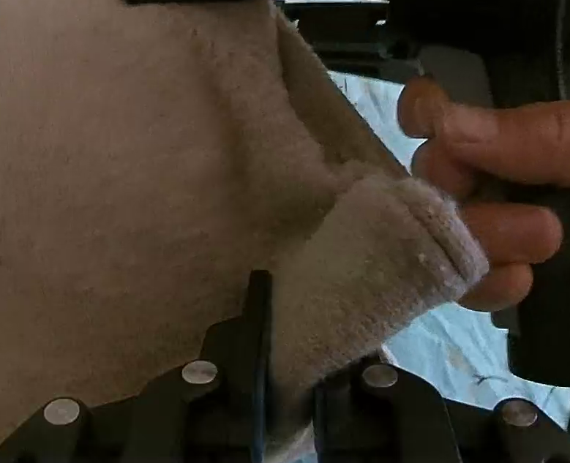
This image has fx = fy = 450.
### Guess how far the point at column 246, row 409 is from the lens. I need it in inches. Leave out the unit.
2.8

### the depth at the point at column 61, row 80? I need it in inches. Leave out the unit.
5.0

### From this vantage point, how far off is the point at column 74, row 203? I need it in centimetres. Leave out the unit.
12.2

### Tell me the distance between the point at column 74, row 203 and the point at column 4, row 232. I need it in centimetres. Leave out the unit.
2.6

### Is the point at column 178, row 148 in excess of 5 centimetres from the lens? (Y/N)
Y

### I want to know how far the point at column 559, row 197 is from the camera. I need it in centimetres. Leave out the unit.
10.1

